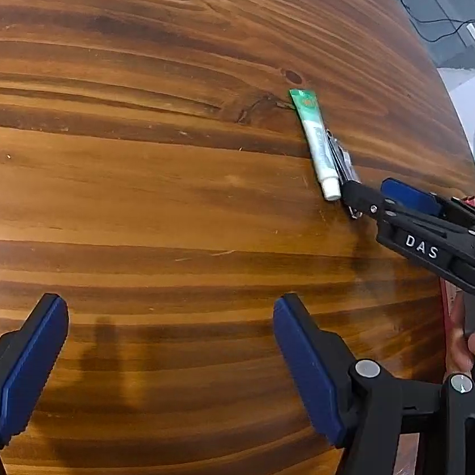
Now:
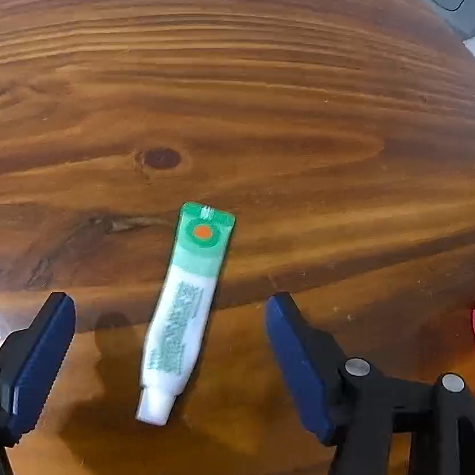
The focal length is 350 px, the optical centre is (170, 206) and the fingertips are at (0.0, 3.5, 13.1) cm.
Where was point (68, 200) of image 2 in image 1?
[251, 81]
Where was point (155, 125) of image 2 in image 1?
[286, 57]
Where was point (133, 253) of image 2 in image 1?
[288, 120]
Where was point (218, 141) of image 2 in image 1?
[316, 79]
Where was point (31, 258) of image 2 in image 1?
[236, 107]
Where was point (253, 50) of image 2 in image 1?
[324, 33]
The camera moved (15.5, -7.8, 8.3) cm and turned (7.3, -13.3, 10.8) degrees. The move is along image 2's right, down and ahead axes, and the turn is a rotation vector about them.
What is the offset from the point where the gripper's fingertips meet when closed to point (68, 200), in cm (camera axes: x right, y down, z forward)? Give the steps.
Match in image 1: (251, 81)
Lens distortion: noticeable, but triangulation still works here
With the camera's turn undone = (251, 81) rotated by (-7.3, 13.3, -10.8) degrees = (315, 101)
Parallax in x = 315 - 68 = 247 px
Pixels from centre = 315 - 170 = 145 px
Depth = (focal length × move right - pixels from centre × move ahead) / parallax = (350 × 15.5 - 145 × 8.3) / 247 = (5425 - 1203.5) / 247 = 4221.5 / 247 = 17.1 cm
Right of the camera = (x - centre x) × depth / focal length = (68 - 170) × 17.1 / 350 = -5.0 cm
Down from the camera = (y - centre y) × depth / focal length = (200 - 206) × 17.1 / 350 = -0.3 cm
Offset = (right, down, depth) - fingertips = (-5.0, -0.3, 17.1) - (0.0, 3.5, 13.1) = (-5.0, -3.8, 4.0) cm
Is that point where the fingertips would close? no
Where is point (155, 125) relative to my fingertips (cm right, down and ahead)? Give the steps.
Match in image 1: (286, 57)
Lens distortion: too large to triangulate
Estimated depth ≈ 19.1 cm
Right of the camera = (x - centre x) × depth / focal length = (155 - 170) × 19.1 / 350 = -0.8 cm
Down from the camera = (y - centre y) × depth / focal length = (125 - 206) × 19.1 / 350 = -4.4 cm
Offset = (right, down, depth) - fingertips = (-0.8, -4.4, 19.1) - (0.0, 3.5, 13.1) = (-0.8, -7.9, 6.0) cm
Is that point where the fingertips would close? no
